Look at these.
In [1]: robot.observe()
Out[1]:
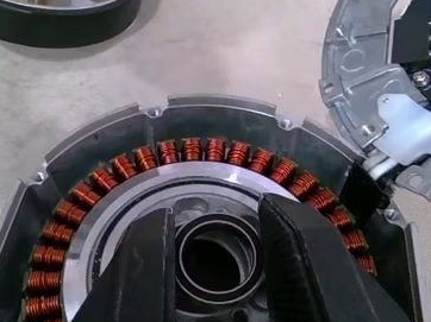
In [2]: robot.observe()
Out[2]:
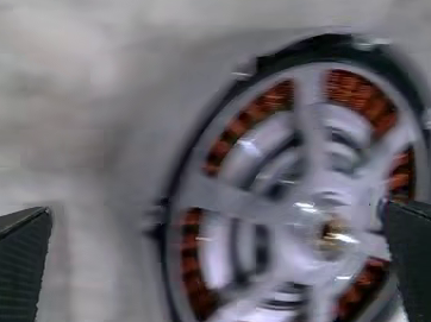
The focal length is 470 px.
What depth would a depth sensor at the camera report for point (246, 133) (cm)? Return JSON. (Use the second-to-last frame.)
{"estimate_cm": 12.4}

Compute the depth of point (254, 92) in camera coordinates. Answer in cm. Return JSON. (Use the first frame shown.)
{"estimate_cm": 17.0}

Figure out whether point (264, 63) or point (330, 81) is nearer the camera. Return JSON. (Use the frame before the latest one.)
{"estimate": "point (330, 81)"}

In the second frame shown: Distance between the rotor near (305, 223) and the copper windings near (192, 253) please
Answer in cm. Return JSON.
{"estimate_cm": 3.0}

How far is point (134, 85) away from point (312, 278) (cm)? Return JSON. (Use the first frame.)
{"estimate_cm": 12.0}

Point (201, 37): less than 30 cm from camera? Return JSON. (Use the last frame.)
{"estimate": true}

